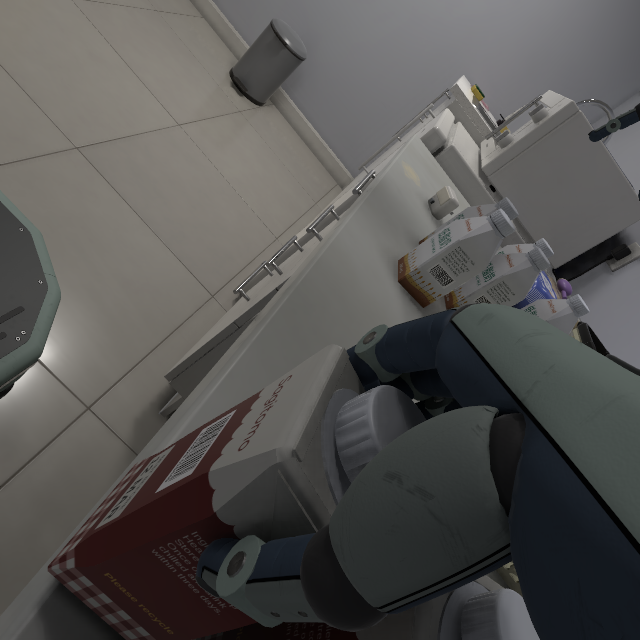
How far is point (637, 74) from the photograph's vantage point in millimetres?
2390

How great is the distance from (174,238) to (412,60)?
1.805 meters

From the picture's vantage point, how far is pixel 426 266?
1.882 ft

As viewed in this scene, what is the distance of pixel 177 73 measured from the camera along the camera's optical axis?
2.217 m

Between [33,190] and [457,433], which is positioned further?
[33,190]

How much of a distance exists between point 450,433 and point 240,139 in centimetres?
246.7

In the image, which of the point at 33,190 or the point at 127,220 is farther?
the point at 127,220

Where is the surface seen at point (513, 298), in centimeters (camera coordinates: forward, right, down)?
(65.3, 25.8, -2.9)

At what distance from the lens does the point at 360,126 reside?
2.851 m

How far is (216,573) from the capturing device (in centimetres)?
11.5

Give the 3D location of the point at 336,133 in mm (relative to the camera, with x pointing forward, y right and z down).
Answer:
(2907, 98, -1109)

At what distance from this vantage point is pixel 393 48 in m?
2.624

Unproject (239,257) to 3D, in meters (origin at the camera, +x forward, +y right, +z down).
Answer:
(1.828, -0.301, -0.234)

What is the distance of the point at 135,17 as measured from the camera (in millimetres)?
2196

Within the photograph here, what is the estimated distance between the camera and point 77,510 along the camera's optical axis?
0.962 m

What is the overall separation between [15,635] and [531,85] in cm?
296.2

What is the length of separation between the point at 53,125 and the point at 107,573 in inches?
64.46

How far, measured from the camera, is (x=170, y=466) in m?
0.160

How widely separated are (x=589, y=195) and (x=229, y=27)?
2370mm

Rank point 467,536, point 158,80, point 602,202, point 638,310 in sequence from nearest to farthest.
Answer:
point 467,536, point 638,310, point 602,202, point 158,80

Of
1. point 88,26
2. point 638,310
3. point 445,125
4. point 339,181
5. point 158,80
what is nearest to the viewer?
point 638,310

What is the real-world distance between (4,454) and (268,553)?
1023 mm

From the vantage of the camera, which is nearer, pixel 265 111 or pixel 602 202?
pixel 602 202
